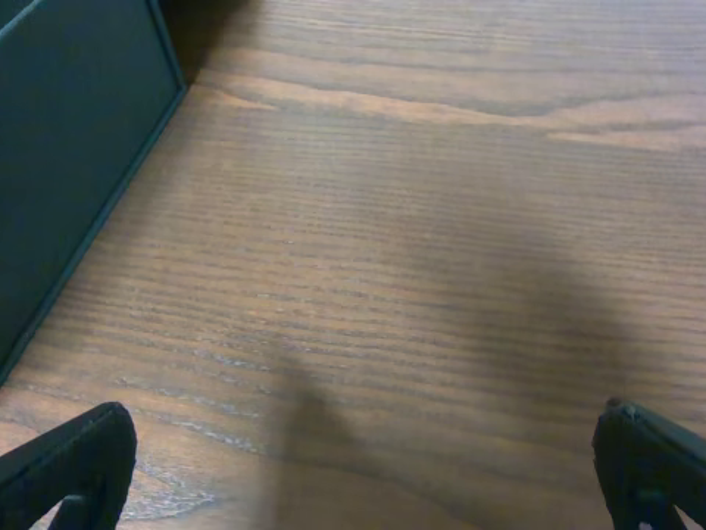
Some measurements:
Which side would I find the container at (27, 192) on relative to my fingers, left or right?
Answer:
left
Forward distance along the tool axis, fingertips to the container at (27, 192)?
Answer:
88mm
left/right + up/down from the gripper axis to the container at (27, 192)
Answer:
left 117mm; up 25mm
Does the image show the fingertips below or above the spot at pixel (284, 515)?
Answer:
above
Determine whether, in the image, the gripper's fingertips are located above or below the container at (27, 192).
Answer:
below
